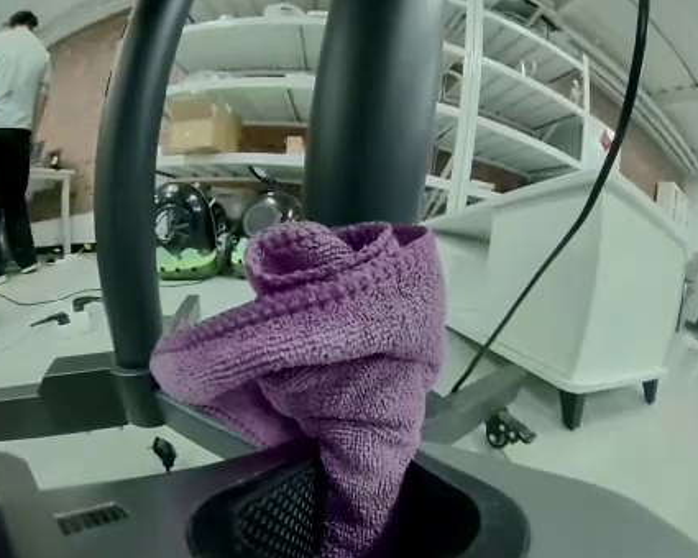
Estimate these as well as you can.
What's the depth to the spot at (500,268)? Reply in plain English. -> The camera is separated from the spot at (500,268) by 20.5 inches.
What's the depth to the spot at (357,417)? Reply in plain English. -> The camera is separated from the spot at (357,417) by 3.0 inches.
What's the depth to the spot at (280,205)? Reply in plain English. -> The camera is separated from the spot at (280,205) by 42.4 inches.
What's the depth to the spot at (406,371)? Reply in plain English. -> The camera is separated from the spot at (406,371) by 3.3 inches.
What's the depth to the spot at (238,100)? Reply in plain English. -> The camera is separated from the spot at (238,100) by 52.7 inches.
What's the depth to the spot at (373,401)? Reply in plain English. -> The camera is separated from the spot at (373,401) by 3.0 inches.
